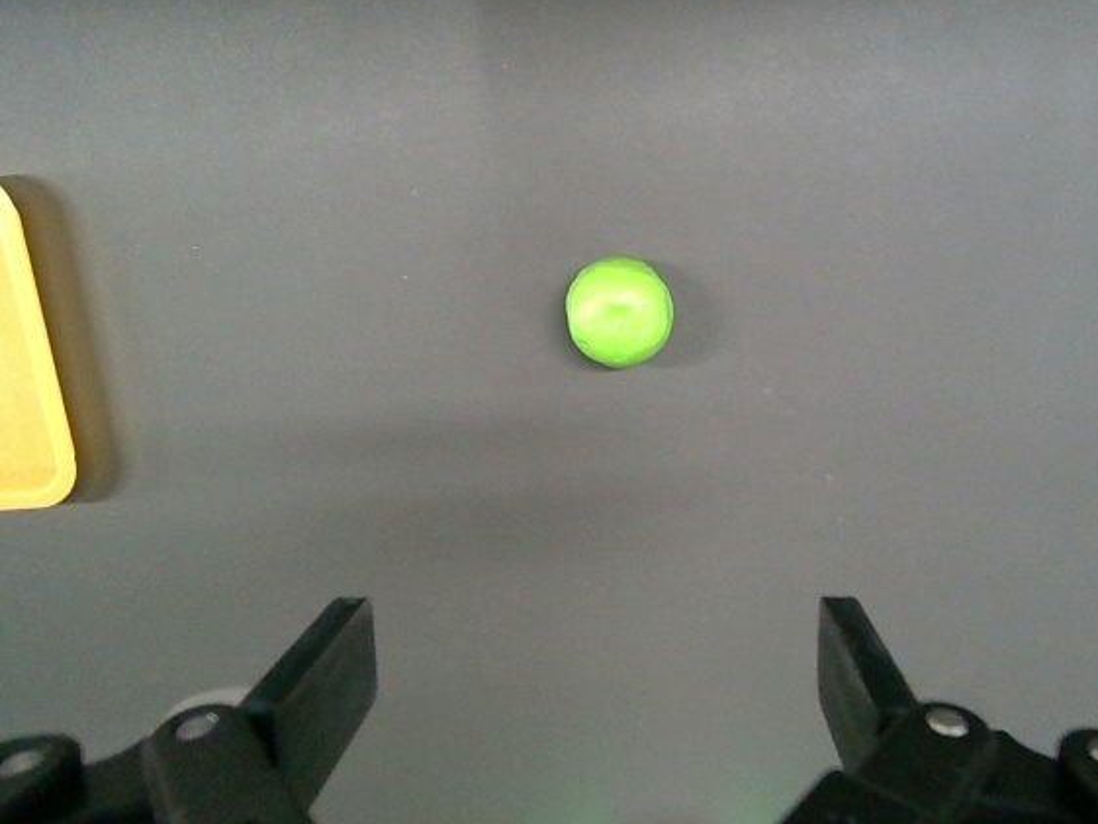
From the image, the width of the apple is estimated at 76 millimeters.
The photo places the tray at a depth of 604 millimeters.
From the look of it, the apple is 512 millimeters from the camera.
